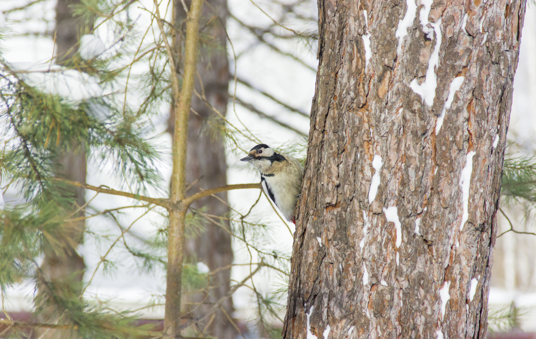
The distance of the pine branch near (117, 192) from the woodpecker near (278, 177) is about 0.282 m.
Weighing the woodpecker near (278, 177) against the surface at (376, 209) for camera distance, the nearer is the surface at (376, 209).
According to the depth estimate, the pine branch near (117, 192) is 0.966 m from the camera.
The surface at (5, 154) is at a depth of 0.882 m.
